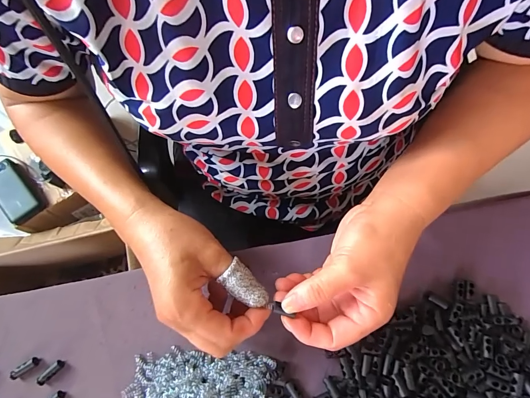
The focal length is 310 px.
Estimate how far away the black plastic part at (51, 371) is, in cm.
29.7
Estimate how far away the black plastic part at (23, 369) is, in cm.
29.8
